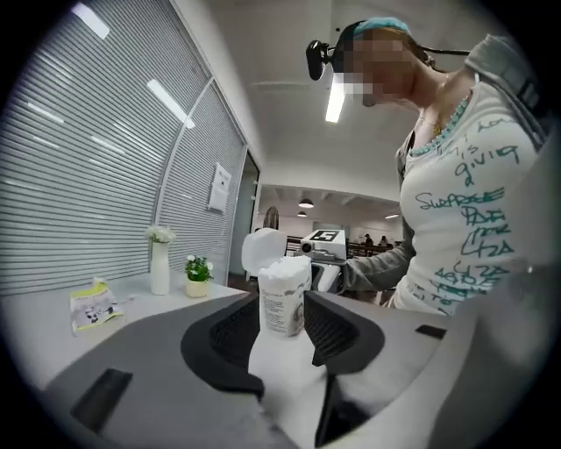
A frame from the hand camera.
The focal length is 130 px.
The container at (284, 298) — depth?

Seen from the camera, the container at (284, 298) lies at a depth of 101 mm.

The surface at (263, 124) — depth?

Seen from the camera, the surface at (263, 124) lies at a depth of 2402 mm.

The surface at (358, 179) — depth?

Seen from the camera, the surface at (358, 179) lies at a depth of 2798 mm.

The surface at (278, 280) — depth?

Seen from the camera, the surface at (278, 280) lies at a depth of 101 mm.

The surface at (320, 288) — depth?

Seen from the camera, the surface at (320, 288) lies at a depth of 143 mm.

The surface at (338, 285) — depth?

Seen from the camera, the surface at (338, 285) lies at a depth of 203 mm.

